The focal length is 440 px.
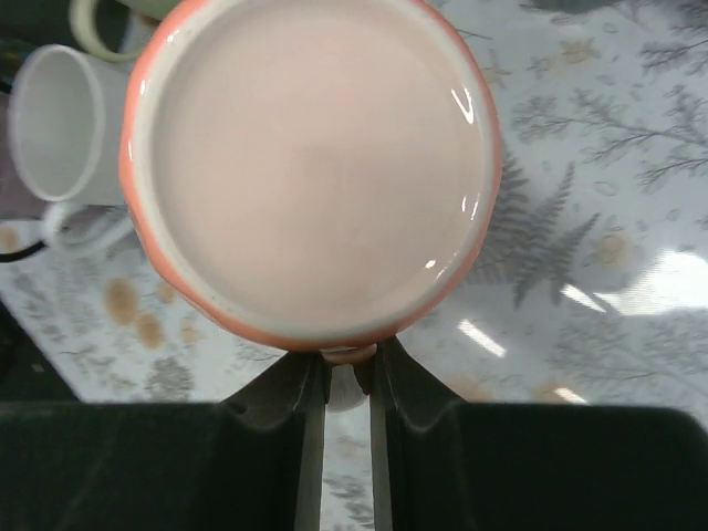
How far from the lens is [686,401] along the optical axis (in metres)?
0.199

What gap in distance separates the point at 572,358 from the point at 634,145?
10.7 centimetres

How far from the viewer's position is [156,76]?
7.6 centimetres

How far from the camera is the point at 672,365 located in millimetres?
200

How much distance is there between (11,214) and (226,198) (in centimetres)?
31.1

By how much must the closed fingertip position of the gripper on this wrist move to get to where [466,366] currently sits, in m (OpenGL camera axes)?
(0.064, -0.035, -0.093)

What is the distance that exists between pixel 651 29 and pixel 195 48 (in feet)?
0.697

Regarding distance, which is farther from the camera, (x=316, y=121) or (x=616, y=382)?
(x=616, y=382)

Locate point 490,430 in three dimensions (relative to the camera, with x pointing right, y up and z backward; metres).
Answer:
(0.010, -0.012, -0.033)

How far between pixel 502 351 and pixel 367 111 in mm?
183

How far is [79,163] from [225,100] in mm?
269

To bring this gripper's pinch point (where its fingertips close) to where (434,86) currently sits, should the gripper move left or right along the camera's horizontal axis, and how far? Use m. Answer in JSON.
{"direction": "right", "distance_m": 0.017}

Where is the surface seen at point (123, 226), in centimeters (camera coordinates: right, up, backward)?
(-19.2, 3.7, -35.9)

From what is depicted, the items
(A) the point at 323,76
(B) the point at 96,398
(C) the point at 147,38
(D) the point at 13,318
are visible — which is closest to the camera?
(A) the point at 323,76

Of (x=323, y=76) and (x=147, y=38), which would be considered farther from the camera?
(x=147, y=38)

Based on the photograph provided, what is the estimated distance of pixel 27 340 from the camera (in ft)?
1.430

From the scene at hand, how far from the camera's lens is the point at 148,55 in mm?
76

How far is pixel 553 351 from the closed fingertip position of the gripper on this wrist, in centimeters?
12.9

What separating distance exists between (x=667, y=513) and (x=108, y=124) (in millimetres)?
275

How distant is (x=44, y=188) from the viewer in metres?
0.263

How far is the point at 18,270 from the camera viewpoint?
434mm

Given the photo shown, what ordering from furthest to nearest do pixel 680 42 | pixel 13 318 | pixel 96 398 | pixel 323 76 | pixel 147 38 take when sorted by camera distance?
pixel 13 318 → pixel 96 398 → pixel 147 38 → pixel 680 42 → pixel 323 76

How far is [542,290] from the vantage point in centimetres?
22.2

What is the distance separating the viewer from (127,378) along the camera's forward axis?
371 millimetres

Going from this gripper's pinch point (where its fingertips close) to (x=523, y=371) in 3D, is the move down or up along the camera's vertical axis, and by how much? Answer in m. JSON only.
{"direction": "down", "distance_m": 0.034}

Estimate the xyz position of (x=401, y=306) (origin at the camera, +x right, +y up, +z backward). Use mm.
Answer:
(10, -8, -92)

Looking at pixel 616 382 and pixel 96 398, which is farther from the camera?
pixel 96 398
